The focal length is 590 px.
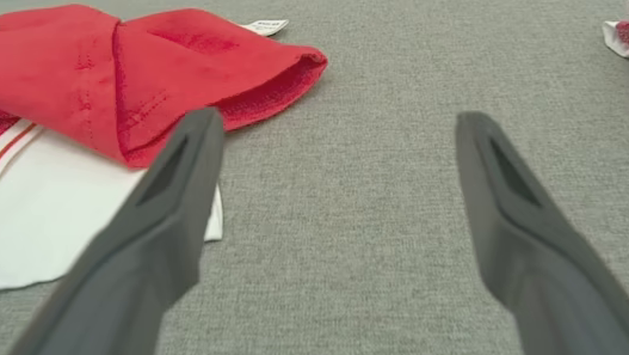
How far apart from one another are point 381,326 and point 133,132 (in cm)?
14.1

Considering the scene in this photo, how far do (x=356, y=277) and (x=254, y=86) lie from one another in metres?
0.11

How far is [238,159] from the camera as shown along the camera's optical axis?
27.1 centimetres

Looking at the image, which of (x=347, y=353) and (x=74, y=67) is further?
(x=74, y=67)

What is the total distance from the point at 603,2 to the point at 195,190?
1.149ft

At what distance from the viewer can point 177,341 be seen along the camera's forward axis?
0.697ft

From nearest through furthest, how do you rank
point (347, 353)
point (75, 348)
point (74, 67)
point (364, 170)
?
point (75, 348) → point (347, 353) → point (364, 170) → point (74, 67)

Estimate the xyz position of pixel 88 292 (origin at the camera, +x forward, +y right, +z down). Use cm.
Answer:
(7.4, -2.7, 1.4)

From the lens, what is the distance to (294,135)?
0.28 m

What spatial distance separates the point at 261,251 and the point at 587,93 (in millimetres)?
176

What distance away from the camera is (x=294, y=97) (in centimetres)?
29.1

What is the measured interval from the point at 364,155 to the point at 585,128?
0.10m

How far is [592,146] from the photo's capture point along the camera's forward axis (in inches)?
10.16

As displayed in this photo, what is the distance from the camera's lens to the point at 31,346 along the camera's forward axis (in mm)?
68

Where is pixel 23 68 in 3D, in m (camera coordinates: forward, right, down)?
(0.279, -0.141, -0.052)

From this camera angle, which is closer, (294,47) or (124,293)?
(124,293)

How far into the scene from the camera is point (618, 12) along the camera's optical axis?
34.5cm

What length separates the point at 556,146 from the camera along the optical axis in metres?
0.26

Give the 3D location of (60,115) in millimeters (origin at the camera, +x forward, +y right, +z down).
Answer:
(269, -117, -28)

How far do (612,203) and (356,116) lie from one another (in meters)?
0.12

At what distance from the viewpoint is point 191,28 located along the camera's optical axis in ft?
1.02

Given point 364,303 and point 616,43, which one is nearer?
point 364,303

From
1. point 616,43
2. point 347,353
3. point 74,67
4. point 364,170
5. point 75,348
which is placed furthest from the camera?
point 616,43
